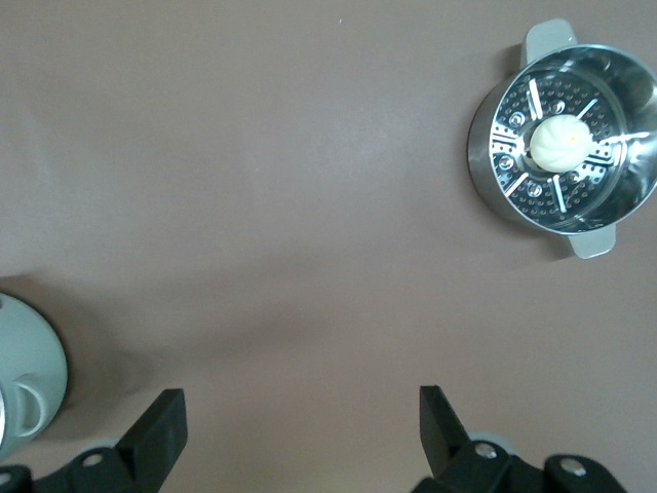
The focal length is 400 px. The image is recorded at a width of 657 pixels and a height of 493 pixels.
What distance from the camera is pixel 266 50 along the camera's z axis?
549 mm

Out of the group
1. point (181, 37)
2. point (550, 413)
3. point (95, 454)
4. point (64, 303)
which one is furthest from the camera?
point (550, 413)

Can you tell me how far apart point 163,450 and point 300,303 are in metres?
0.47

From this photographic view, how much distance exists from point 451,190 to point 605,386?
1.328 feet

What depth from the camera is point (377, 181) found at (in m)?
0.58

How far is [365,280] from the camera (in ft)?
1.95

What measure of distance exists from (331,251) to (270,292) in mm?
109

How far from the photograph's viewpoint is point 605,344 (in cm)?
61.8

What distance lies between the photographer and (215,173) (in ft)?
1.87

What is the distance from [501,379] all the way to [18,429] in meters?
0.67

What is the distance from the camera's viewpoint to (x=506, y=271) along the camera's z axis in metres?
0.60

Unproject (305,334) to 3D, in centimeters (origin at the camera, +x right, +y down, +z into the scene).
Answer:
(-3.9, 13.1, 60.4)

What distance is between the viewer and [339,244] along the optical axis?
58.7 cm

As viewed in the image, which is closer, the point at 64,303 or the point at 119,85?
the point at 119,85

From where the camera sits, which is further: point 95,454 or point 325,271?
point 325,271

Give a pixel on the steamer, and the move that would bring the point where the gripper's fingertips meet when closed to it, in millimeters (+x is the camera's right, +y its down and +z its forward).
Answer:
(482,144), offset (210, -196, 356)

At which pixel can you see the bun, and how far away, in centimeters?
(559, 142), 53.3 centimeters

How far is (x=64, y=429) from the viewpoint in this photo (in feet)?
2.02

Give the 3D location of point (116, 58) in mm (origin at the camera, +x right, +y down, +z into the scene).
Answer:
(-297, -264, 546)
